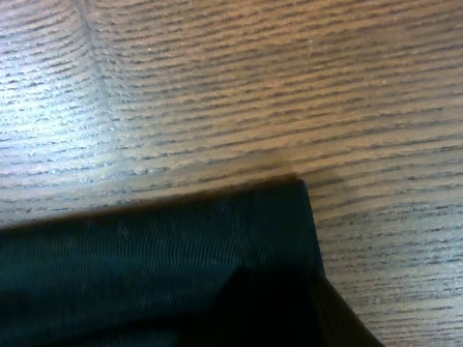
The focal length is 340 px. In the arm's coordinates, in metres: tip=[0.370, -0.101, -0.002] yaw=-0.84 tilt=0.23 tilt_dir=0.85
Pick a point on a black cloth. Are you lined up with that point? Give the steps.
Black cloth: at (194, 272)
Going straight down, the gripper lands at: (277, 273)
Gap right in the picture ≈ -0.025 m
Gap up in the picture ≈ -0.001 m
Picture right, in the arm's axes = (cos(yaw), sin(yaw)) = (cos(-0.84), sin(-0.84)) = (0.667, -0.745)
Picture up, in the arm's axes = (-sin(yaw), cos(yaw)) = (0.745, 0.667)
Move = gap right · picture right + gap up · picture up = -0.025 · (0.667, -0.745) + (-0.001) · (0.745, 0.667) = (-0.017, 0.018) m
Target = tip + move = (0.370, -0.101) + (-0.017, 0.018) = (0.353, -0.083) m
Length of the move = √((-0.017)² + 0.018²) = 0.025 m
Lined up (within 0.02 m)? 0.025 ≥ 0.02, so no
